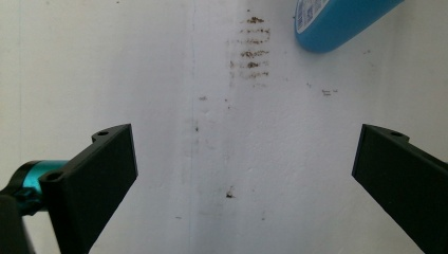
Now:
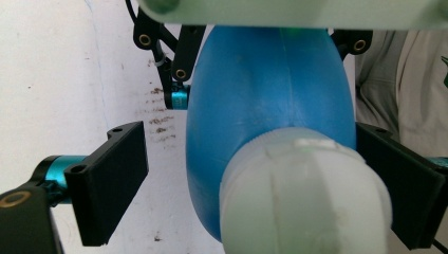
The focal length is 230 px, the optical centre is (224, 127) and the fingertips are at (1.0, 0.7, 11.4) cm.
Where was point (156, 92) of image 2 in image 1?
[254, 21]
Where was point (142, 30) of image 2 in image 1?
out of view
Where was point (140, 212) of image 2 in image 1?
[214, 159]
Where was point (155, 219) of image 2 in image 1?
[231, 170]
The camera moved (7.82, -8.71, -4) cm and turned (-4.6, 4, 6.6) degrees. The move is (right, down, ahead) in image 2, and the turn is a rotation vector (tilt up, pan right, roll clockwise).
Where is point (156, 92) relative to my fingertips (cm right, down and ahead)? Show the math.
Match in image 1: (254, 21)
Lens distortion: small
Corrected for the turn = (254, 21) rotated by (4.6, -4, -6.6) degrees = (225, -4)
Shift in y = -4 - 92 = -96 px
Pixels from centre = -4 - 127 = -131 px
Depth = (focal length * move down - pixels from centre * move ahead) / shift = (230 * (-8.71) - (-131) * (-4)) / (-96) = (-2003.3 - 524) / (-96) = -2527.3 / (-96) = 26.3 cm
Right of the camera = (x - centre x) * depth / focal length = (156 - 224) * 26.3 / 230 = -7.8 cm
Down from the camera = (y - centre y) * depth / focal length = (92 - 127) * 26.3 / 230 = -4.0 cm
Offset = (right, down, depth) - fingertips = (-7.8, -4.0, 26.3) - (1.0, 0.7, 11.4) = (-8.8, -4.7, 14.9) cm
Between the fingers? no
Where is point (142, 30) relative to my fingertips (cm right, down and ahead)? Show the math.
Match in image 1: out of view, so can't triangulate
Estimated depth: about 13.2 cm
Right of the camera = (x - centre x) * depth / focal length = (142 - 224) * 13.2 / 230 = -4.7 cm
Down from the camera = (y - centre y) * depth / focal length = (30 - 127) * 13.2 / 230 = -5.6 cm
Offset = (right, down, depth) - fingertips = (-4.7, -5.6, 13.2) - (1.0, 0.7, 11.4) = (-5.7, -6.3, 1.8) cm
Between the fingers? no
